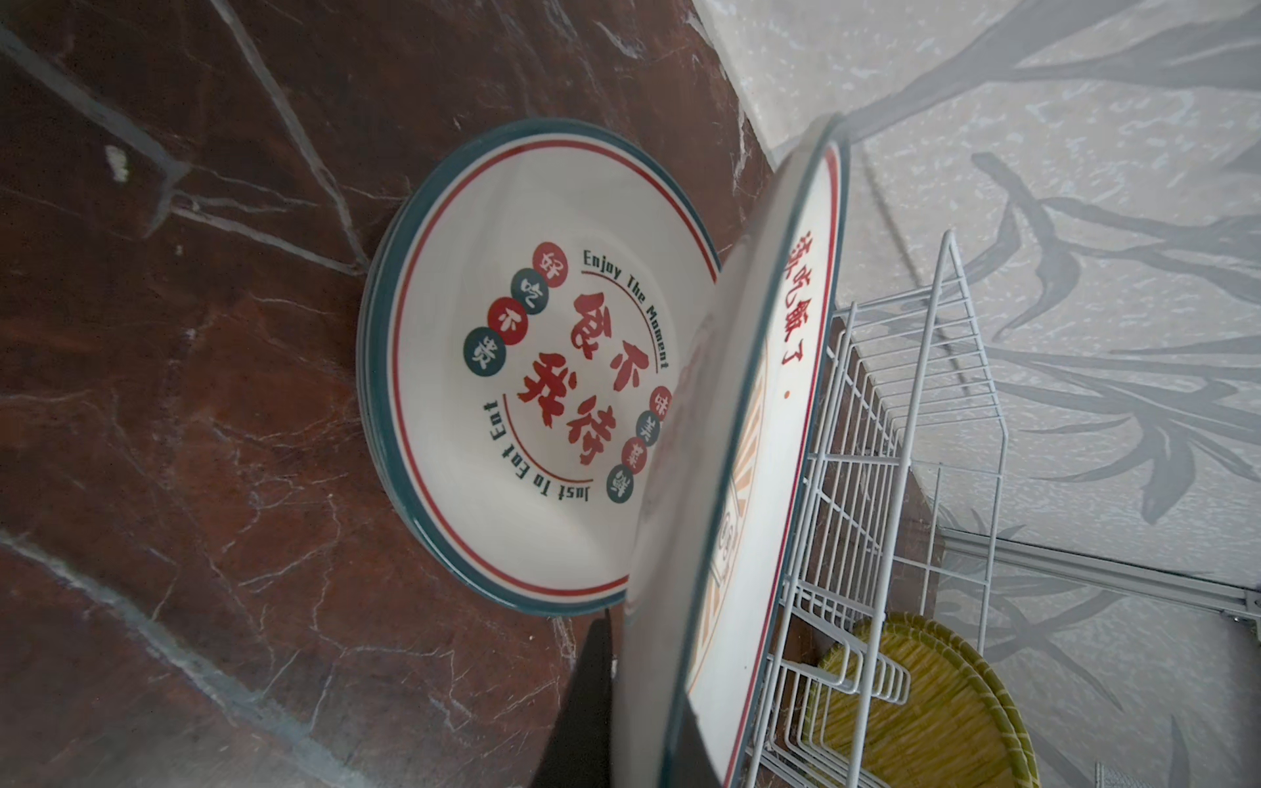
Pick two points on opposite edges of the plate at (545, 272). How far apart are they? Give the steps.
Actual span ~ 17.3 cm
Edges: (454, 573), (588, 125)
Apparent span = sqrt((588 - 454)**2 + (573 - 125)**2) = 468 px
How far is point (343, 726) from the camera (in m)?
0.163
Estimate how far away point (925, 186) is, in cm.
36.9
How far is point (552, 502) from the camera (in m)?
0.195
